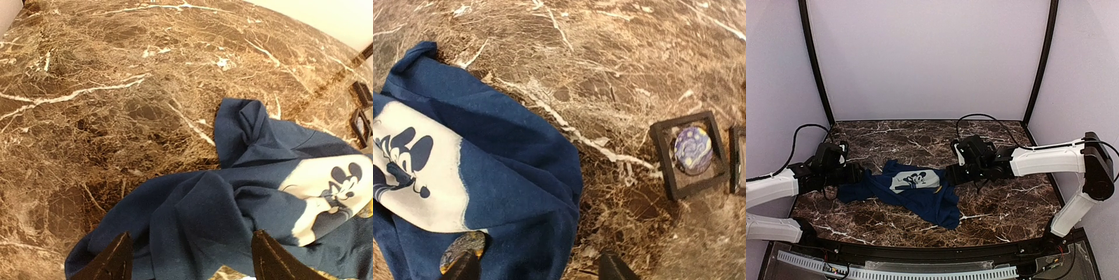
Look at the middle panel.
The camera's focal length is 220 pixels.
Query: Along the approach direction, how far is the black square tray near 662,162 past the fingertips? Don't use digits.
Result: nine centimetres
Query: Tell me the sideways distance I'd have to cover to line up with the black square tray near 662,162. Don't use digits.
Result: ten centimetres right
